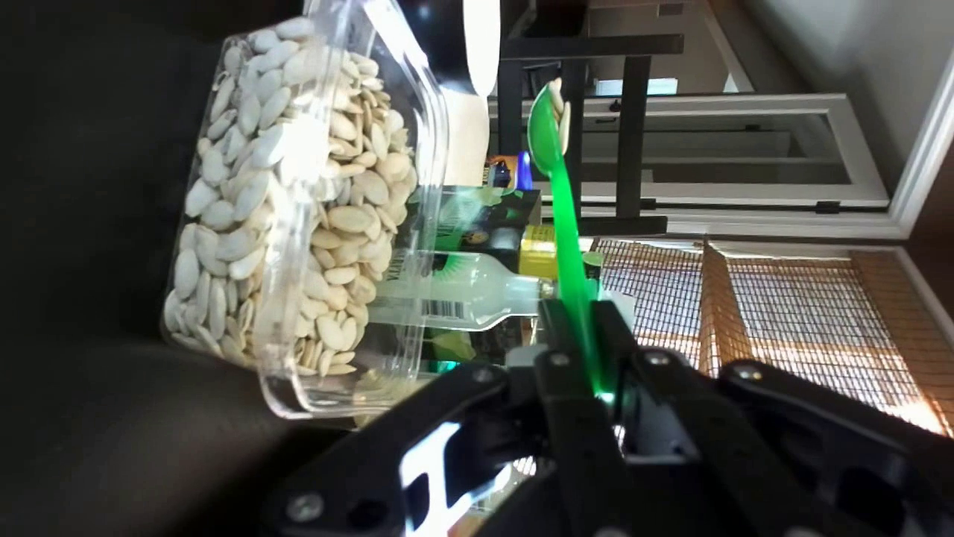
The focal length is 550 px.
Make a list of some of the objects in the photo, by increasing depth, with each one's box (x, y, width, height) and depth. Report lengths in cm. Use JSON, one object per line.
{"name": "pumpkin seed", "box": [228, 248, 37, 32], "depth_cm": 20.6}
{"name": "pumpkin seed", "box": [208, 278, 19, 62], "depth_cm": 20.7}
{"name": "pumpkin seed", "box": [174, 250, 26, 51], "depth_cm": 21.6}
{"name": "clear plastic container", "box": [161, 0, 287, 418], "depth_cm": 22.1}
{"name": "pumpkin seed", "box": [311, 228, 31, 22], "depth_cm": 25.5}
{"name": "pumpkin seed", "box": [328, 206, 44, 27], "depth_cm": 26.3}
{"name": "pumpkin seed", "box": [323, 266, 35, 19], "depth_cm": 26.6}
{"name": "pumpkin seed", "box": [315, 316, 32, 35], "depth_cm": 26.7}
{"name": "pumpkin seed", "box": [330, 244, 29, 22], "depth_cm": 26.8}
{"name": "pumpkin seed", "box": [347, 274, 29, 31], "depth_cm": 28.6}
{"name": "pumpkin seed", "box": [345, 302, 24, 24], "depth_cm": 28.9}
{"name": "clear plastic bottle", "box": [368, 252, 186, 79], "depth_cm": 32.2}
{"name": "green black box", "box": [396, 186, 145, 178], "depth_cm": 41.2}
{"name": "black wooden chair", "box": [497, 5, 186, 231], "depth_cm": 111.4}
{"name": "woven window blind", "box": [593, 239, 361, 196], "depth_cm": 191.9}
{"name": "white framed glass door", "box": [581, 94, 308, 115], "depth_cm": 303.4}

